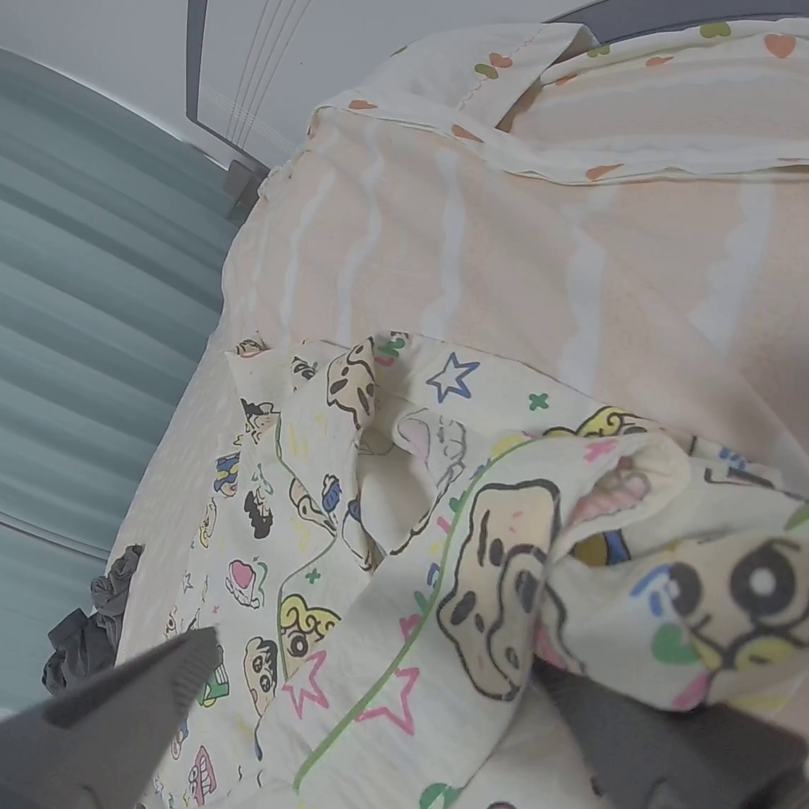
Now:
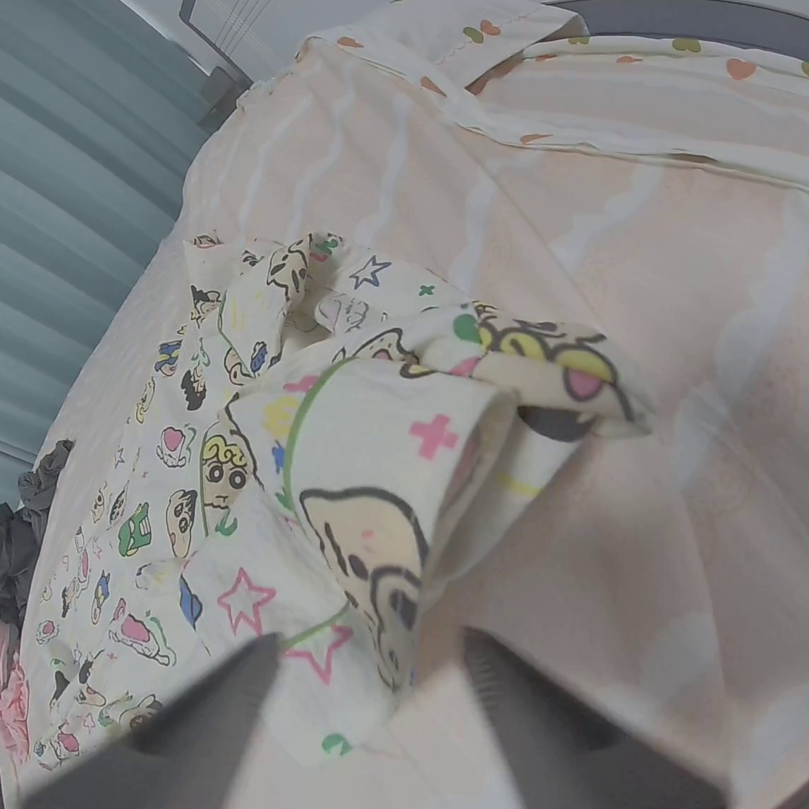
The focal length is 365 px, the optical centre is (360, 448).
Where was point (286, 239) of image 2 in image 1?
[338, 339]
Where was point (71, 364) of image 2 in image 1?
[135, 461]
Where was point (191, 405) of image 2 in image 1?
[258, 533]
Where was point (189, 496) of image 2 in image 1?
[268, 649]
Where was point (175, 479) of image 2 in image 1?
[249, 623]
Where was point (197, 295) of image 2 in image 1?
[249, 409]
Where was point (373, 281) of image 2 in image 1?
[462, 390]
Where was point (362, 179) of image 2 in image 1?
[416, 257]
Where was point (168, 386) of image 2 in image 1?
[230, 509]
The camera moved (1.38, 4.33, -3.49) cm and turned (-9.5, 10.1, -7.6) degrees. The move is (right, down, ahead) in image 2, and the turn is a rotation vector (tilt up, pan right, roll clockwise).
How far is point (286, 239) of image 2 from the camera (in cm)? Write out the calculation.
Match in image 1: (338, 339)
Lens distortion: too large to triangulate
Depth by eye ≈ 24.6 cm
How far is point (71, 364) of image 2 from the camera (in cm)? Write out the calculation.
Match in image 1: (135, 461)
Lens distortion: too large to triangulate
Depth by eye ≈ 124.4 cm
